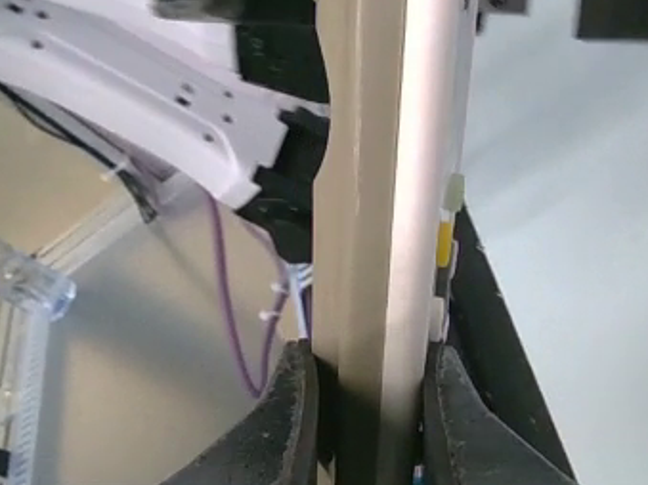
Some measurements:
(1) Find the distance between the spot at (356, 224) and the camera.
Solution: Somewhere near 4.1 in.
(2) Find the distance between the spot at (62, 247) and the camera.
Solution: Somewhere near 38.6 in.
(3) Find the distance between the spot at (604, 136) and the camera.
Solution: Somewhere near 21.0 in.
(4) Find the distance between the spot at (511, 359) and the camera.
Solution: Somewhere near 19.2 in.
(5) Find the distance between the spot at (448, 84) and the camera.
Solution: Somewhere near 3.8 in.
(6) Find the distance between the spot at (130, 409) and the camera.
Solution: Somewhere near 28.1 in.
